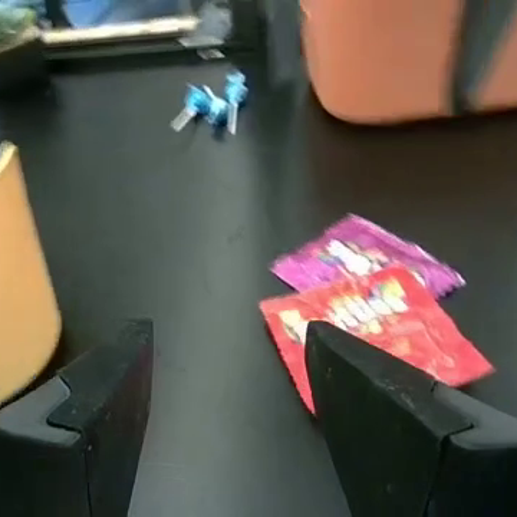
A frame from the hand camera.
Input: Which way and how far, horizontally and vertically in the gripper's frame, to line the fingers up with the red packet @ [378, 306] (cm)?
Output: Right 8.6 cm / down 4.6 cm
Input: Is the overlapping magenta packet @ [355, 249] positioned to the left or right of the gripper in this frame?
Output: Right
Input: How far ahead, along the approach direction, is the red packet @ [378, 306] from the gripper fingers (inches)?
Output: ~4.7 in
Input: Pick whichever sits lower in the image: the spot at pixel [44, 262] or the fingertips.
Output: The fingertips
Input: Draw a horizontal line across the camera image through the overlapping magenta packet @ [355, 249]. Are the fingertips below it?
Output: Yes
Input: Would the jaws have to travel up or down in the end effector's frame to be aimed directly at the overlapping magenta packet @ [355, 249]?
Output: Down
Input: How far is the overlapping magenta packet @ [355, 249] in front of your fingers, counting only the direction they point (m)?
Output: ~0.173 m
